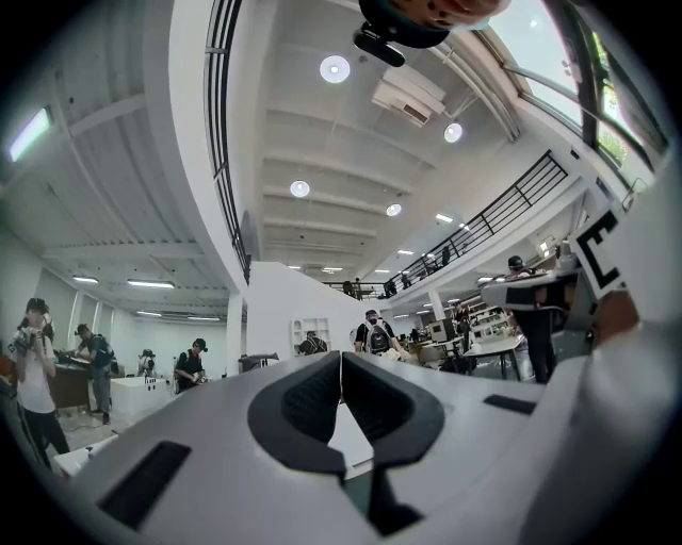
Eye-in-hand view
Between the ceiling at pixel 352,138 and the surface at 246,309, how far is it? (in centimetres) Round it. Tell me briefly.
The distance is about 624 cm.
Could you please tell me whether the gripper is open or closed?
The gripper looks closed, with its fingertips touching.
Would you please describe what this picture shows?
A fisheye view past a black-fingered gripper shows a bright, white, high-ceilinged room with railed upper levels, where several people in dark caps stand or work around tables.
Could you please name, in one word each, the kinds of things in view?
Gripper, people, lights, railings, tables, backpacks, windows, ceiling
